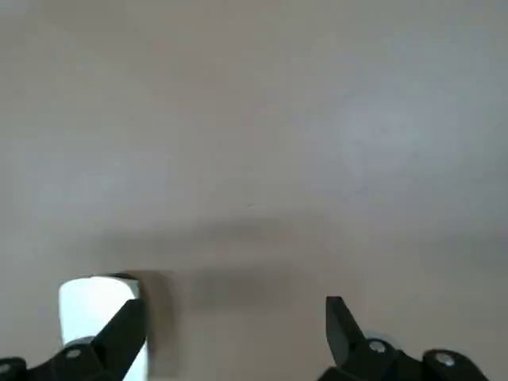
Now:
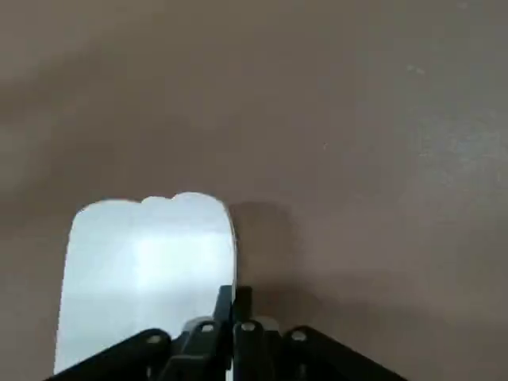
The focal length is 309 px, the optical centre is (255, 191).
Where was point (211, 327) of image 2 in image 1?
on the gripper
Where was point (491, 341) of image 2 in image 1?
[220, 326]
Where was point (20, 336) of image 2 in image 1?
[23, 320]
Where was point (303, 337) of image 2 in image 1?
on the gripper
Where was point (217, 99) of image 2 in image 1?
[120, 213]
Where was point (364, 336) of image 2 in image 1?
[178, 323]
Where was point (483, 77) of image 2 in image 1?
[228, 224]
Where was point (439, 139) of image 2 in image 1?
[210, 248]
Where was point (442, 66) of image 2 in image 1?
[214, 216]
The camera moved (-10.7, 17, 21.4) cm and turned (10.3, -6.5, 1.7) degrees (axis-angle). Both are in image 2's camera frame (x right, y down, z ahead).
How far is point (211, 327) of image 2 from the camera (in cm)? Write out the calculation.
Match in image 1: it moves with the camera, so can't triangulate
Depth by eye ≈ 11.0 cm
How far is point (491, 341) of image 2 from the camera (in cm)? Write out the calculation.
Match in image 1: (220, 326)
Lens distortion: small
Corrected for the turn = (220, 326) rotated by (-10.3, 6.5, -1.7) degrees = (259, 398)
Disparity in x = 259 - 491 = -232 px
Pixels from centre = 259 - 255 = 4 px
Depth = (focal length · move right - pixels from centre · move ahead) / disparity = (309 · (-10.7) - 4 · 21.4) / (-232) = (-3306.3 - 85.6) / (-232) = -3391.9 / (-232) = 14.6 cm
